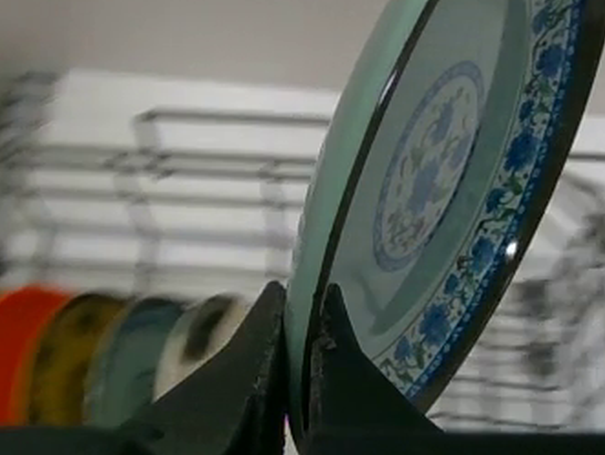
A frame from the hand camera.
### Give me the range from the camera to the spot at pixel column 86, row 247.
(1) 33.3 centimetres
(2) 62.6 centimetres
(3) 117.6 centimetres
2

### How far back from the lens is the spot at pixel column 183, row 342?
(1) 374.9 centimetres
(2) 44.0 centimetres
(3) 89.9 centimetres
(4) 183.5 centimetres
2

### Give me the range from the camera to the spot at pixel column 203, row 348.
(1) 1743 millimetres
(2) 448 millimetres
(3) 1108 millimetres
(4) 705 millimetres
2

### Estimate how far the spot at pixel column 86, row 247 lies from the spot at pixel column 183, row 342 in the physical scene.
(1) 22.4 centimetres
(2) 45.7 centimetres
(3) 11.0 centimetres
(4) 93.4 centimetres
1

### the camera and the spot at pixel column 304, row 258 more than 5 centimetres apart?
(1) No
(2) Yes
2

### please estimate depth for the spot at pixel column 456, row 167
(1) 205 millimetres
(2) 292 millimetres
1

